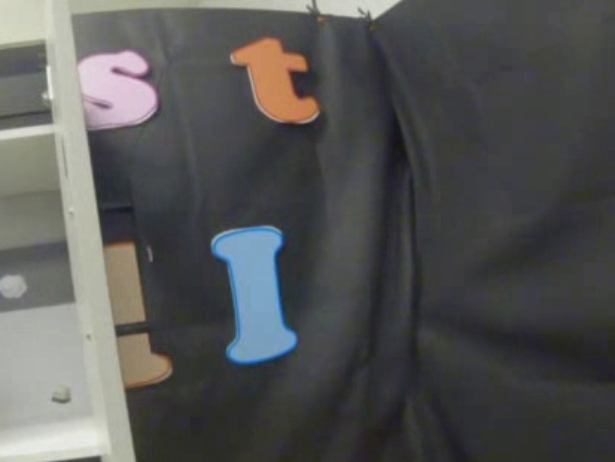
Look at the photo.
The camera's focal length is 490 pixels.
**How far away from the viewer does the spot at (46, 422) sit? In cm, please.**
Estimated at 62.0 centimeters.

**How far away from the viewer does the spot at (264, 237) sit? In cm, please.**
Estimated at 101.4 centimeters.

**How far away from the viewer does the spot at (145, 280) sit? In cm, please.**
Estimated at 88.8 centimeters.

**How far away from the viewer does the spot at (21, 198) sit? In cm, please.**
Estimated at 74.1 centimeters.

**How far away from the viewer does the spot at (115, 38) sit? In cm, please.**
Estimated at 101.5 centimeters.

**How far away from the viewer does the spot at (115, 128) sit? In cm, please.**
Estimated at 93.7 centimeters.

